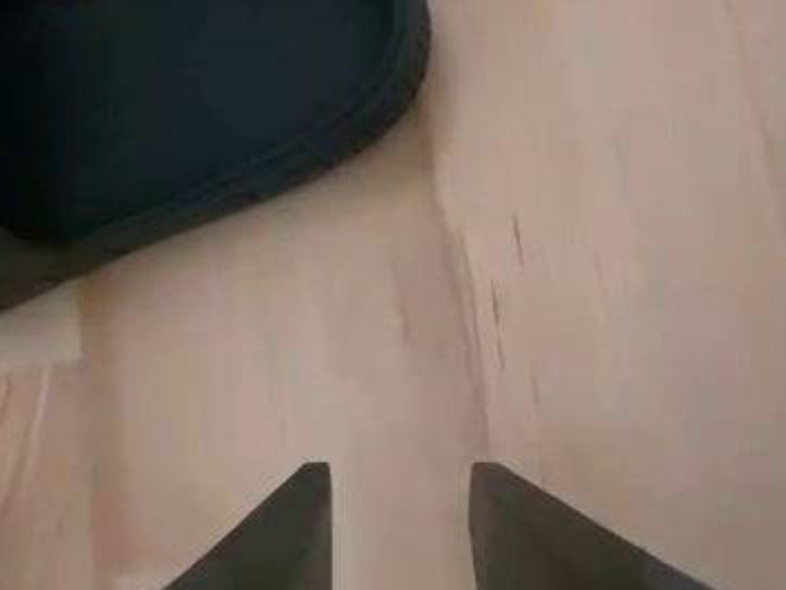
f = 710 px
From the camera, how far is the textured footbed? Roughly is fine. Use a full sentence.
The z-distance from the camera to the textured footbed is 232 mm.
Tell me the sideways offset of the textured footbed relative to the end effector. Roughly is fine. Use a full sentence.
For the fingers to line up with the textured footbed, the hand should shift 67 mm left.
